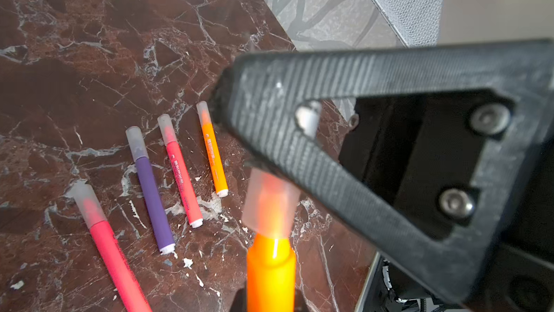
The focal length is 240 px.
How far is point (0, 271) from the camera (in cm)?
17.5
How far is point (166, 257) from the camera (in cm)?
24.4
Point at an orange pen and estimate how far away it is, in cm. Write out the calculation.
Position in the image: (203, 109)
Edge pixels: (201, 101), (223, 197)
Span in pixels = √((223 - 201)² + (197 - 101)²) = 98 px
Physical span ≈ 13.6 cm
Depth = focal length × physical span / span in pixels = 240 × 13.6 / 98 = 33.3 cm
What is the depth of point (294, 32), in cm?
68.9
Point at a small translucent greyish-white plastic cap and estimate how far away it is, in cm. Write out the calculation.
Position in the image: (135, 137)
Edge pixels: (132, 126), (140, 157)
Span in pixels = √((140 - 132)² + (157 - 126)²) = 32 px
Physical span ≈ 3.5 cm
Depth = focal length × physical span / span in pixels = 240 × 3.5 / 32 = 26.2 cm
